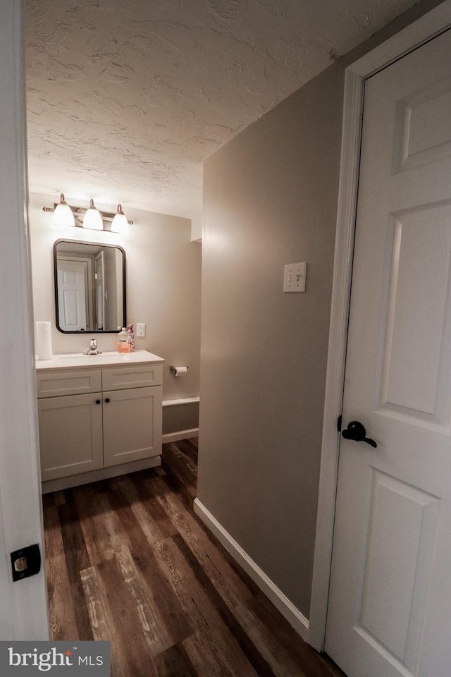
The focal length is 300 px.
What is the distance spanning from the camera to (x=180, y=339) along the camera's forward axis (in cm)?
312

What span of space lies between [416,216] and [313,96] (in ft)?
2.10

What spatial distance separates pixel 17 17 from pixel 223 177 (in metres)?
1.24

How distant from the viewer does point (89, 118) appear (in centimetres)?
139

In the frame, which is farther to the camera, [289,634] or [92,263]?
[92,263]

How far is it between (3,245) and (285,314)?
1.01 metres

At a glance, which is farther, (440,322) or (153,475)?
(153,475)

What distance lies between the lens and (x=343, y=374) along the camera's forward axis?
1.08m

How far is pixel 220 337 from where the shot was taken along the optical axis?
5.70ft

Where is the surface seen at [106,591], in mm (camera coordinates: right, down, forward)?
(-569, 1211, 1457)

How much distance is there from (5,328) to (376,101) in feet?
3.89

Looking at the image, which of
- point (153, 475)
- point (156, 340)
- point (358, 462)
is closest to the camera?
point (358, 462)

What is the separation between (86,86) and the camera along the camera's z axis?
1188 millimetres

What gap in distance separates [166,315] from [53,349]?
1024mm

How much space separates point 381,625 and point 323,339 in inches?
37.7

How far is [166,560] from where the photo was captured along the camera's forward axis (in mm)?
1641

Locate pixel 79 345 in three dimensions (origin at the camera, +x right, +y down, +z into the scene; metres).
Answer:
(-1.25, 0.06, 2.61)

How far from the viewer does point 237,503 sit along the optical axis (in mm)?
1656

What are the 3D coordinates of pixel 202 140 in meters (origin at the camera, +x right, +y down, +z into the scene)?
(-0.12, -1.02, 1.57)

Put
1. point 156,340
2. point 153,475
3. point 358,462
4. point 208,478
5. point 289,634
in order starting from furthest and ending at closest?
point 156,340, point 153,475, point 208,478, point 289,634, point 358,462

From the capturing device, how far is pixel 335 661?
116 centimetres

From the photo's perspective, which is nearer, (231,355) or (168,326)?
(231,355)

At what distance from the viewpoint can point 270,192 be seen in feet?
4.39
